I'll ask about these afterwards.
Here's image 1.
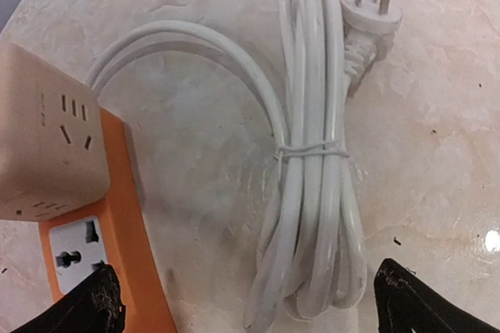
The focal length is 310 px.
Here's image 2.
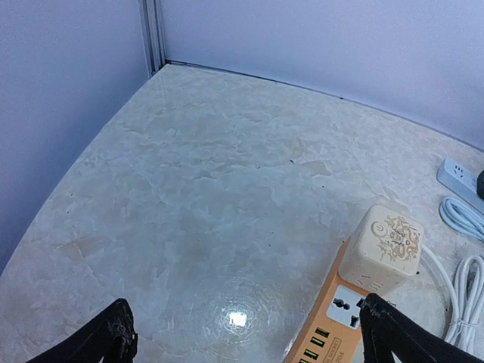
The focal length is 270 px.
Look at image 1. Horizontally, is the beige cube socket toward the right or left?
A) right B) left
B
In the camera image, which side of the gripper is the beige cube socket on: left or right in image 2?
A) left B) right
B
